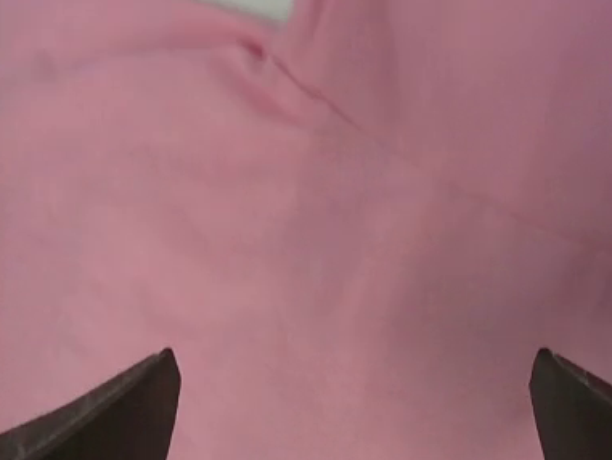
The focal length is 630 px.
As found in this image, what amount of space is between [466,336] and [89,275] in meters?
0.160

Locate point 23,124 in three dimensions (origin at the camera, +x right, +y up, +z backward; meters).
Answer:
(-0.120, 0.044, -0.283)

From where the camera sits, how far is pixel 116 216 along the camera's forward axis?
25.3 centimetres

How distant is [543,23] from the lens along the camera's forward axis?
0.163 m

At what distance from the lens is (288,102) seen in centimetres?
20.8

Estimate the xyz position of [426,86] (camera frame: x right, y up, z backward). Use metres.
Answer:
(0.035, 0.041, -0.182)

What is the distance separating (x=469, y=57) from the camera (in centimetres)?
17.4

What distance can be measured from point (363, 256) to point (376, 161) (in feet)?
0.095

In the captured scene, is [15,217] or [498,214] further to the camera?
[15,217]

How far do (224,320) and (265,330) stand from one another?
0.72 inches

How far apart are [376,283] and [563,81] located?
0.077 m

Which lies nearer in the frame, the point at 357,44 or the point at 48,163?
the point at 357,44

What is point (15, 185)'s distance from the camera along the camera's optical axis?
0.288 metres

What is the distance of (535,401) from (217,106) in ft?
0.471

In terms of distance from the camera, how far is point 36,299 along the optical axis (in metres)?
0.283

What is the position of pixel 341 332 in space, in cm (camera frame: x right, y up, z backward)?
(1.1, -3.3, -19.8)

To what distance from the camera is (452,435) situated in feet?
0.585

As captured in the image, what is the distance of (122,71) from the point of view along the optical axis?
9.79 inches

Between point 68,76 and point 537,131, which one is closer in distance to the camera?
point 537,131

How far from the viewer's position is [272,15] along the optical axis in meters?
0.211

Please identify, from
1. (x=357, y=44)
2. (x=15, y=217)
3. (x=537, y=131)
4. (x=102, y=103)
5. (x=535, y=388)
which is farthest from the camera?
(x=15, y=217)

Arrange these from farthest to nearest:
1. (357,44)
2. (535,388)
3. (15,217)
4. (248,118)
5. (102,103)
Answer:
(15,217) → (102,103) → (248,118) → (357,44) → (535,388)
